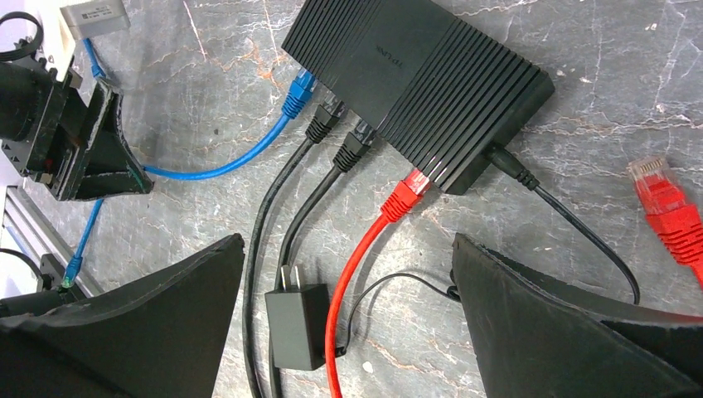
(1) If the gripper moves right in the camera's view, relative to the red plug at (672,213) is it heading away from it or toward it?
Solution: toward it
(2) Suppose the red plug was accidentally set down in the black adapter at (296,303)'s spot. To return it, should it go left or right in this view?
Solution: right
(3) Suppose a radar at the camera lens pinged once. Would the echo off the red plug arrive after the echo off the black adapter?
Solution: no
(4) If the black adapter were slid straight toward the black power block at (440,87), would it move left or right across the image?
Solution: right
(5) If the red plug is ranked as less distant from the camera than the black adapter, is that ranking correct or wrong?
Solution: correct
(6) Which side of the black power block at (440,87) do I put my fingers on to slide it closer to the gripper, right or left, in the camera view?
Solution: right
